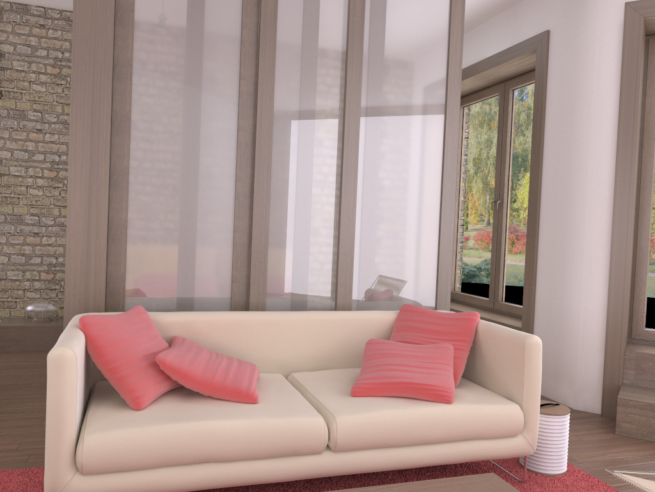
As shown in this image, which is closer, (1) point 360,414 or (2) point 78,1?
(1) point 360,414

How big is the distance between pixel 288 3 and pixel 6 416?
9.96ft

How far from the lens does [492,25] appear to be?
17.2 feet

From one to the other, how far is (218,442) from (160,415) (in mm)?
274

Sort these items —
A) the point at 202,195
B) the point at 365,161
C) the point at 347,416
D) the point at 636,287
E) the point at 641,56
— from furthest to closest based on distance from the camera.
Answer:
the point at 636,287 → the point at 641,56 → the point at 365,161 → the point at 202,195 → the point at 347,416

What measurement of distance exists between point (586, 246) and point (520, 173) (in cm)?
142

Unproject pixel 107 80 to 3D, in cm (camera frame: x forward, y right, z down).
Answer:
(302, -117, -88)

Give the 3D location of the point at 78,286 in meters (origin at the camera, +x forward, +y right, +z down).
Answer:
(3.02, -1.32, 0.22)

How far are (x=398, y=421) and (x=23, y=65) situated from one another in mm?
5006

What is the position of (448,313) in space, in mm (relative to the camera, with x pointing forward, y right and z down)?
(3230, 686, 384)

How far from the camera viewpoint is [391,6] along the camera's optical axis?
3.55 meters

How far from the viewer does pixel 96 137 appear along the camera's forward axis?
3015mm

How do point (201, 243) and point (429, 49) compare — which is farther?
point (429, 49)

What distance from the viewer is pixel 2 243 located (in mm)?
5424

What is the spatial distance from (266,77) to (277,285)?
1.24 meters

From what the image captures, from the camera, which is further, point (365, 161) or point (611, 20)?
point (611, 20)

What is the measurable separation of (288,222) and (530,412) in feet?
5.56

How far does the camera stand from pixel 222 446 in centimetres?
225

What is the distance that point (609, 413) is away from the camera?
13.1 feet

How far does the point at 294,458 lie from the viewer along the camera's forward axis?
238cm

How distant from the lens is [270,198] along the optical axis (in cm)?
341

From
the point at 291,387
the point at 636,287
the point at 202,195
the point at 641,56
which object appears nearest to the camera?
the point at 291,387

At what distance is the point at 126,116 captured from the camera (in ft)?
10.4
